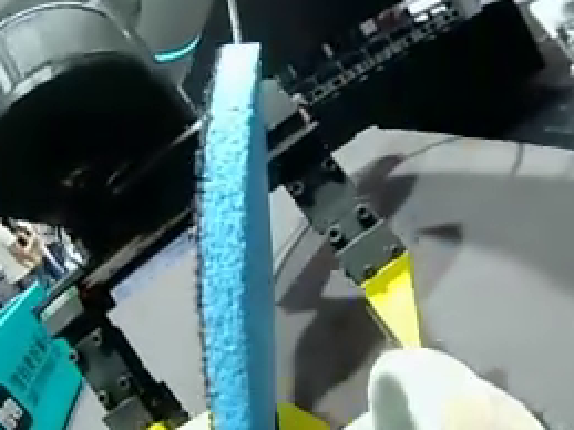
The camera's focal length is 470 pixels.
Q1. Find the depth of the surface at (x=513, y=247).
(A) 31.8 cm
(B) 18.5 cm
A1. (A)

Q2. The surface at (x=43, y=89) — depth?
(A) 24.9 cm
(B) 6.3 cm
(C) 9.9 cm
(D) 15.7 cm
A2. (C)

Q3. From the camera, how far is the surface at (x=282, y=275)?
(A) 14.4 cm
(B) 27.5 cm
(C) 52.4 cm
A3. (C)

